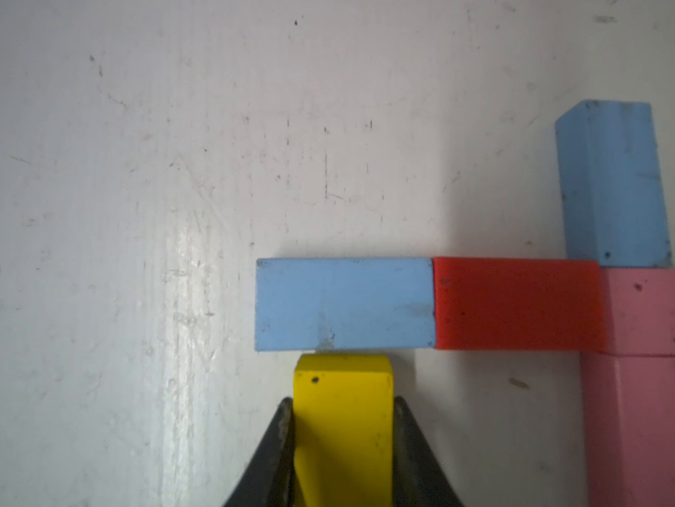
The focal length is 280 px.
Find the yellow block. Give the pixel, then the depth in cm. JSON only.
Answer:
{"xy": [342, 377], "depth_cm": 8.6}

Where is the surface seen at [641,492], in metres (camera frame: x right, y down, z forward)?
(0.102, 0.074, 0.093)

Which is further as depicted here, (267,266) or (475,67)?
(475,67)

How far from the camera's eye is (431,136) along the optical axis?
0.388 feet

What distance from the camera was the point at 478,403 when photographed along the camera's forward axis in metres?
0.108

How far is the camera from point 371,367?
9.0 cm

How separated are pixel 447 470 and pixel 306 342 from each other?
70 millimetres

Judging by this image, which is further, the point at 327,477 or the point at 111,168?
the point at 111,168

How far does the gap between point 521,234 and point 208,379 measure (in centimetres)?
13.3

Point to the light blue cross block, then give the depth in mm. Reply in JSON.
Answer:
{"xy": [614, 184], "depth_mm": 104}

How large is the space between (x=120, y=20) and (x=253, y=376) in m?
0.146

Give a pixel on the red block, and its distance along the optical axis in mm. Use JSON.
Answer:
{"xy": [516, 303], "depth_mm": 98}

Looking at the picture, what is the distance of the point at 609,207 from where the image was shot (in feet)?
0.339

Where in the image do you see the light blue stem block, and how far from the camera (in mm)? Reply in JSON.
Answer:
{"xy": [344, 305], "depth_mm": 97}

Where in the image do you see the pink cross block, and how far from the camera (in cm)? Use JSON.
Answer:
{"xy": [641, 430], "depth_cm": 9.5}

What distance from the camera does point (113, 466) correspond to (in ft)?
0.331

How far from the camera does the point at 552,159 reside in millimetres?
119

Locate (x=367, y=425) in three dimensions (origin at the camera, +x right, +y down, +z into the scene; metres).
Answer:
(0.009, 0.047, 0.084)

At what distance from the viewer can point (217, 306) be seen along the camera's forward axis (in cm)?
10.8

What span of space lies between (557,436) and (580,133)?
10.9 centimetres

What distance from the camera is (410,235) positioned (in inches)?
4.48
